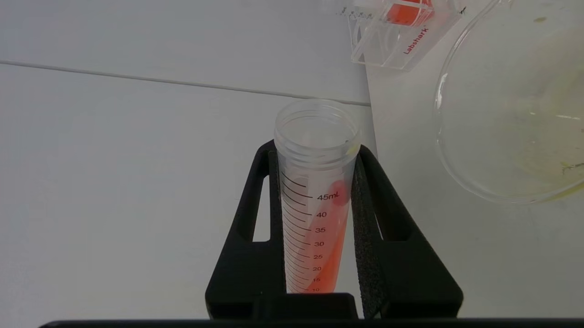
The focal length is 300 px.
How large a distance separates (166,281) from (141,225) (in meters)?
0.070

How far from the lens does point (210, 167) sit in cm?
37.4

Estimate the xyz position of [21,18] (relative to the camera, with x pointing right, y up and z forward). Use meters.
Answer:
(-0.362, 0.194, 0.396)

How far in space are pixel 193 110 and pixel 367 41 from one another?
0.779ft

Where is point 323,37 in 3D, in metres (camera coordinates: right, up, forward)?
(0.057, 0.205, 0.482)

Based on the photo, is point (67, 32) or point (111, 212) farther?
point (67, 32)

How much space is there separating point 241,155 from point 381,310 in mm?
332

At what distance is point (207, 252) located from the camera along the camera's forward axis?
1.098ft

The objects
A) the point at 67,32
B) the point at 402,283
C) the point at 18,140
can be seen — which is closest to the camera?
the point at 402,283

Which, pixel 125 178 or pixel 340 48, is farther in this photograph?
pixel 340 48

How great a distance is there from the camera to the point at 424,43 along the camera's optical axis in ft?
0.993

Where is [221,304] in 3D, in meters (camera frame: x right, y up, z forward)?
(-0.015, -0.032, 0.065)

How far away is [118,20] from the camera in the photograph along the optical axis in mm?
420

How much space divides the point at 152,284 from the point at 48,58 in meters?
0.326

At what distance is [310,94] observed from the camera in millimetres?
440

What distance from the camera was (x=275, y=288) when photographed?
0.221 ft

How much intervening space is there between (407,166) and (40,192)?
1.416 ft

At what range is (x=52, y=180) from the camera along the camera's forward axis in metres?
0.340

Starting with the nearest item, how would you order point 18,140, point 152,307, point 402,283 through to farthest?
point 402,283, point 152,307, point 18,140

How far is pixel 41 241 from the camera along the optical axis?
0.317 meters

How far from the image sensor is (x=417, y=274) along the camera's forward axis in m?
0.068

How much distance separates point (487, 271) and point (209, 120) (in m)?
0.348

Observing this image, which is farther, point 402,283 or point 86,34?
point 86,34
